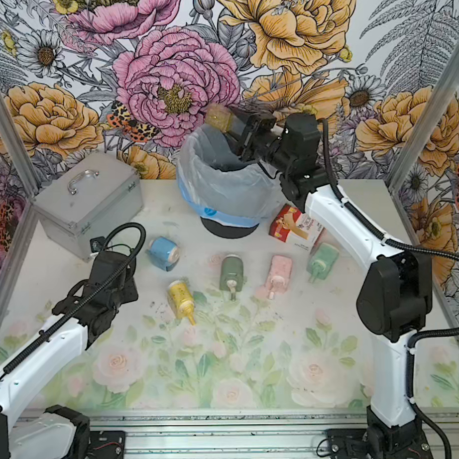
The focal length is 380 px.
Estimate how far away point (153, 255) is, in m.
0.995
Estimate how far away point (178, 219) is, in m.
1.139
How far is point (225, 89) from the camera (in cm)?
102.6
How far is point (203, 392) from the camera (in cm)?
82.9
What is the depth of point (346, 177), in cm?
128.4
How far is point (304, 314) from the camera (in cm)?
95.4
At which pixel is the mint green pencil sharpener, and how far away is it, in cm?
(321, 263), 96.1 cm
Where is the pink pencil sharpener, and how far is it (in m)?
(277, 281), 0.938 m
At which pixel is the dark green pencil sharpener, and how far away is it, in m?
(232, 279), 0.928 m
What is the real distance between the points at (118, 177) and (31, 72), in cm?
34.6
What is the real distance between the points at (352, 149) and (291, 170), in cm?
57.3
